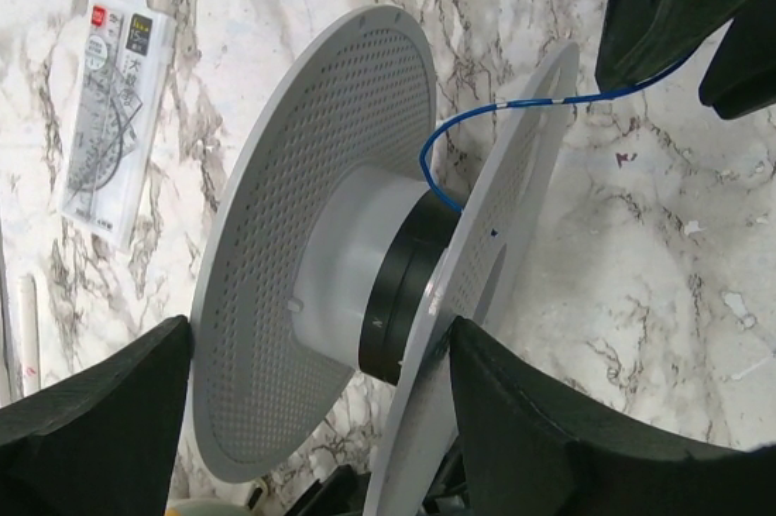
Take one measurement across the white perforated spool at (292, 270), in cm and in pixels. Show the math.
Physical size ~ 16.4 cm
Edges: (220, 477), (385, 6)
Size in the image = sqrt((385 - 220)**2 + (477 - 6)**2) = 499 px
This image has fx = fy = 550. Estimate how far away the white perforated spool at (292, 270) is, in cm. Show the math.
Depth = focal length * physical size / size in the image = 550 * 16.4 / 499 = 18.1 cm
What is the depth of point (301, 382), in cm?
21.1
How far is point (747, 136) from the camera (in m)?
0.252
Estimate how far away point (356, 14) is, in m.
0.171
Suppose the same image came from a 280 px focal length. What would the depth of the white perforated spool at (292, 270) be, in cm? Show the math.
Depth = focal length * physical size / size in the image = 280 * 16.4 / 499 = 9.2 cm
